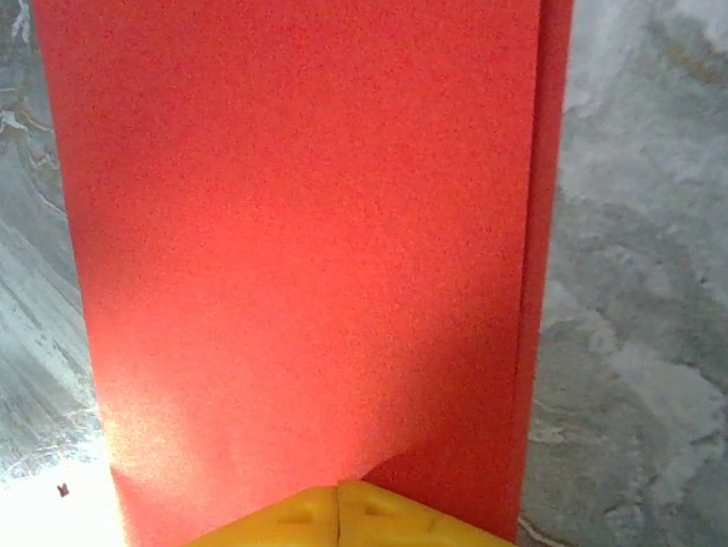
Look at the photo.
[request] What's the spatial distance between point [609, 231] and point [193, 445], in centimetres?
[reply] Approximately 8.9 centimeters
[request] what is distance between point [231, 190] and point [420, 278]
Answer in centimetres.
[reply] Approximately 3.7 centimeters
[request] Is point [231, 190] further back in the scene than point [609, 231]? True or false?
[reply] True
[request] Is point [527, 375] located more distant from the camera compared to point [116, 485]? True or false?
[reply] False
[request] What's the depth to point [420, 278], in centimetres?
[reply] Approximately 7.6 centimeters
[request] Say the depth of point [193, 445]. Answer in centimetres.
[reply] Approximately 11.2 centimeters
